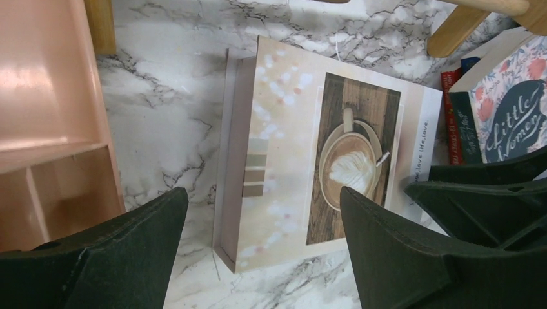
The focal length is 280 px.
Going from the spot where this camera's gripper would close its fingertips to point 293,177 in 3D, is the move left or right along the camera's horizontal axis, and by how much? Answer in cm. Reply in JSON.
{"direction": "right", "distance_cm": 1.9}

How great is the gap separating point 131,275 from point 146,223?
1.8 centimetres

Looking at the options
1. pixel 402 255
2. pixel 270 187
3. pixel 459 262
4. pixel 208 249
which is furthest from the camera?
pixel 208 249

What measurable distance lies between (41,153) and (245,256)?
4.99 inches

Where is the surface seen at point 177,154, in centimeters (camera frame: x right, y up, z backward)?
(-6.9, 0.2, -19.5)

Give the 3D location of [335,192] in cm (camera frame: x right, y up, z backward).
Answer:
(4.8, -2.8, -22.7)

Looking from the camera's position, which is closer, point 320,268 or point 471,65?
point 320,268

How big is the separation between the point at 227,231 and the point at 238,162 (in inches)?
2.11

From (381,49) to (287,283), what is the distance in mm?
257

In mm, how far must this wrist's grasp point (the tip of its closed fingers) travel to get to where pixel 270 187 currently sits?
41

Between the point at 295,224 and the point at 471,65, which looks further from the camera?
the point at 471,65

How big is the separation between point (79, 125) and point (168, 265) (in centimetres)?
8.2

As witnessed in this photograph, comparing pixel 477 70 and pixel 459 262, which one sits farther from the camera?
pixel 477 70

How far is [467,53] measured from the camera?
13.81 inches

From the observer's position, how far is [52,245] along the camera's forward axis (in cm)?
7.5

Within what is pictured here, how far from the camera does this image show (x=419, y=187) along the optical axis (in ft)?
0.843

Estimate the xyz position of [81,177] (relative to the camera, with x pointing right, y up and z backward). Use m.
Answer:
(-0.108, -0.011, -0.154)

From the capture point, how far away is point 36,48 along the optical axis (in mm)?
127

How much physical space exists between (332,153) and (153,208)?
5.68 inches

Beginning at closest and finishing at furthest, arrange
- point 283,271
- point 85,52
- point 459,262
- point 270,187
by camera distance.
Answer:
point 459,262 < point 85,52 < point 270,187 < point 283,271

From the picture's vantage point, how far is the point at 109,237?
81 millimetres

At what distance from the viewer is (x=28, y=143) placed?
132 millimetres

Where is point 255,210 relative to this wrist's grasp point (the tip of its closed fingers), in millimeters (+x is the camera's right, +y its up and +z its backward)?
(-7, -17, -37)

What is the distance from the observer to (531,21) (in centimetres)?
25.1

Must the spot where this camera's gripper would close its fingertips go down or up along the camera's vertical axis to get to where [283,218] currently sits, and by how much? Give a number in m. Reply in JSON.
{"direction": "down", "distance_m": 0.025}

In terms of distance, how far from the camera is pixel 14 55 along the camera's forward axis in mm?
124

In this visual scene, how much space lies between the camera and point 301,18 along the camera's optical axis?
23.2cm
